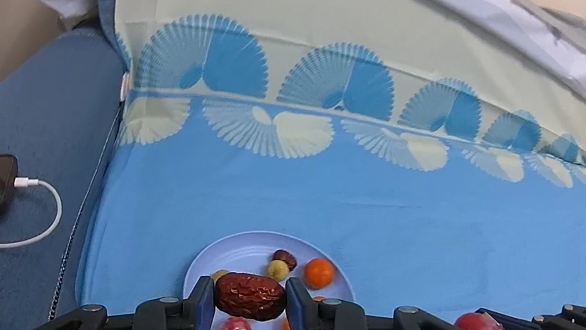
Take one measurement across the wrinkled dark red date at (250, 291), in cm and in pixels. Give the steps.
Actual size ≈ 1.8 cm
Endpoints: (246, 317), (254, 274)
Apparent size = √((254 - 246)² + (317 - 274)²) = 44 px
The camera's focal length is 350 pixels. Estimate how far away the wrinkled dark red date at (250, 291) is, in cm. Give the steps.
Distance from the camera = focal length × actual size / apparent size = 350 × 1.8 / 44 = 14.3 cm
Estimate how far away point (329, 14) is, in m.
0.650
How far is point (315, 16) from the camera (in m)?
0.649
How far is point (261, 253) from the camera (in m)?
0.458
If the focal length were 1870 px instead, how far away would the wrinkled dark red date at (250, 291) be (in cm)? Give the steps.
Distance from the camera = focal length × actual size / apparent size = 1870 × 1.8 / 44 = 76.5 cm
